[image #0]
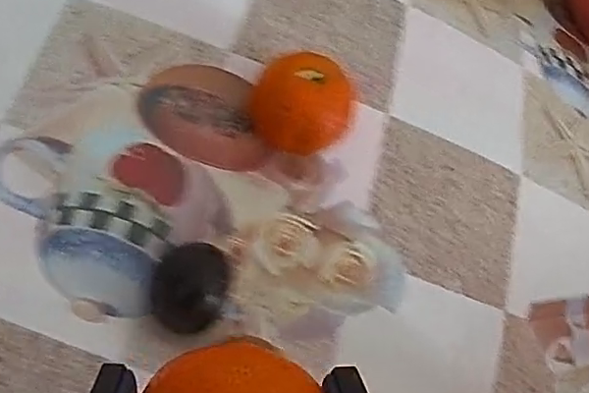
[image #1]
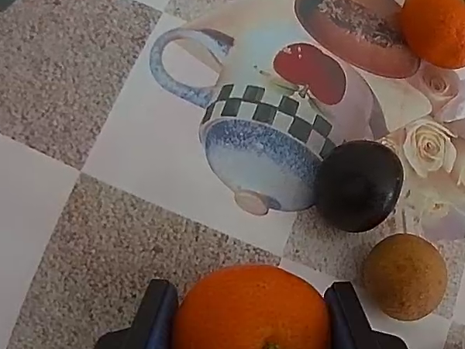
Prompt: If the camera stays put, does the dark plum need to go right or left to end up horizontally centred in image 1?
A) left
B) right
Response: A) left

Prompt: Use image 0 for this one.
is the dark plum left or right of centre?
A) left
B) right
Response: A) left

